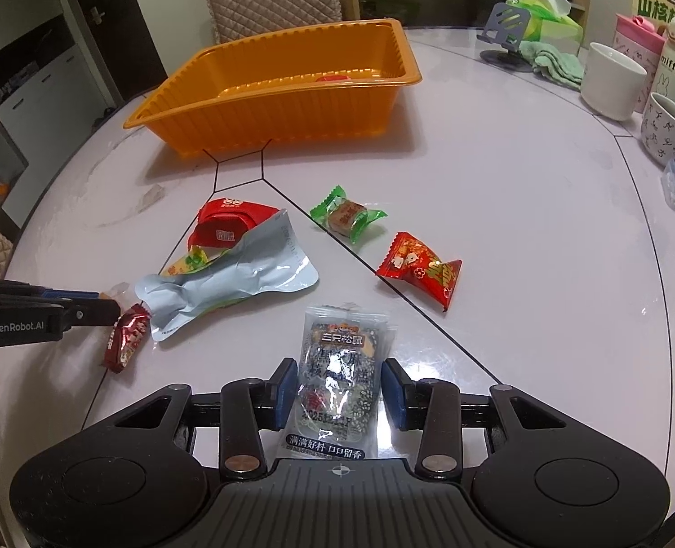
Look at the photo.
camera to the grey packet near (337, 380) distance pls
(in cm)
about 13.3 centimeters

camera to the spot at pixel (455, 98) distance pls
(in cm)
about 32.1 centimeters

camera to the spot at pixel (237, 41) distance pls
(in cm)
about 35.8 centimeters

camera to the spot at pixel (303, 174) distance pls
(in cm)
about 27.1 centimeters

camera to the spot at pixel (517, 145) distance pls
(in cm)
about 26.6 centimeters

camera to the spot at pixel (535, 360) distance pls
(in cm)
about 16.3 centimeters

